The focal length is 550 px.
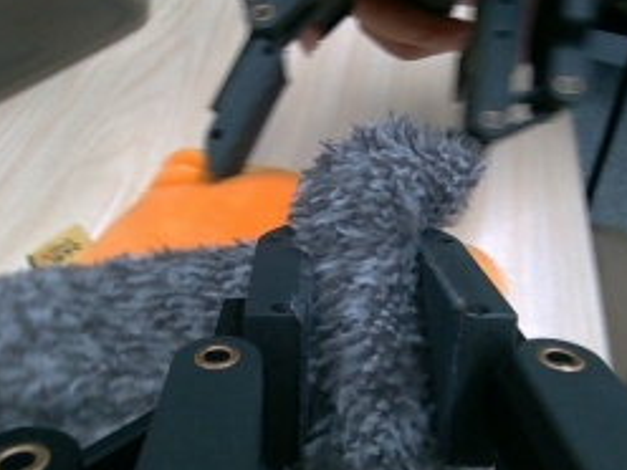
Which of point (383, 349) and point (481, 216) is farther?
point (481, 216)

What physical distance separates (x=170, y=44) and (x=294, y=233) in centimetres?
28.8

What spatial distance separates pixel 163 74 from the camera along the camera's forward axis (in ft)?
1.069

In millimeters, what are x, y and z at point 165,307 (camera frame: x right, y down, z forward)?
(-26, 12, 95)

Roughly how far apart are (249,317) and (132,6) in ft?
1.070

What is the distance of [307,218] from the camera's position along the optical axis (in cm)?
9.9

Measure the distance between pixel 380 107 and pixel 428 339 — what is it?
24.7 cm

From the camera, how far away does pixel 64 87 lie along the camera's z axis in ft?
1.037

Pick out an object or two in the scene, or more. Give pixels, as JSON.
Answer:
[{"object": "orange plush", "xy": [188, 200]}]

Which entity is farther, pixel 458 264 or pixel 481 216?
pixel 481 216

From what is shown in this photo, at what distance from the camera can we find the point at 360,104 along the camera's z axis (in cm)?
31.6

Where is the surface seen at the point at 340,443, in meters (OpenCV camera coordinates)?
(0.004, 0.029, 0.076)

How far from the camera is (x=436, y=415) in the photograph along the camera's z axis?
80 mm

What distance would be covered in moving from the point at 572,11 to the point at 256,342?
127 millimetres

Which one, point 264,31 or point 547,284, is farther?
point 547,284

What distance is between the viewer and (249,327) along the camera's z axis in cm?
7.5

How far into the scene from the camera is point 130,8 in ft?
1.119

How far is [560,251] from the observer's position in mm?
259
